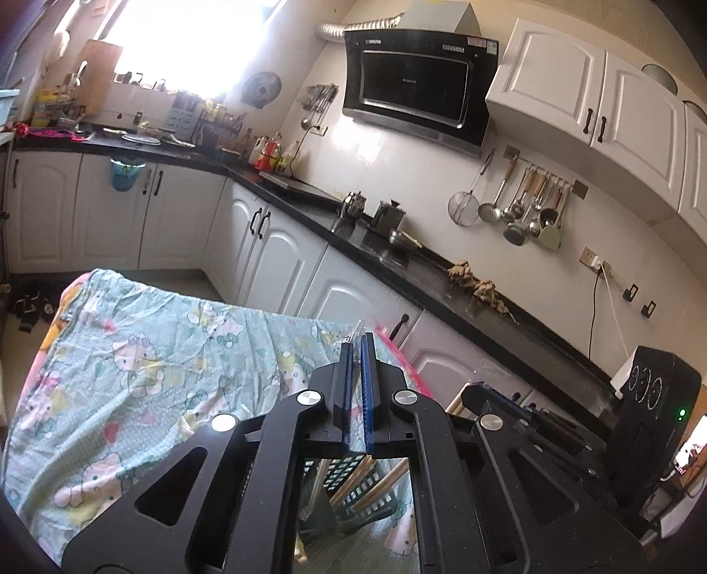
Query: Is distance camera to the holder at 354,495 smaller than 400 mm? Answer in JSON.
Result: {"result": true}
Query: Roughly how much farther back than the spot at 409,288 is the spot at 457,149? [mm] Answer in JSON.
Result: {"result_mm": 416}
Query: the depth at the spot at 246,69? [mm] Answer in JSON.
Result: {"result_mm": 1355}
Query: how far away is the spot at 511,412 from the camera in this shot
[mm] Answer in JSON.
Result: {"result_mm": 134}
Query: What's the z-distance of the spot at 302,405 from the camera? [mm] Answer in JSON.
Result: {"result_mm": 74}
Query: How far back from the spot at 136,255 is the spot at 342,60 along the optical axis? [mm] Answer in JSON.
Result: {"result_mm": 440}
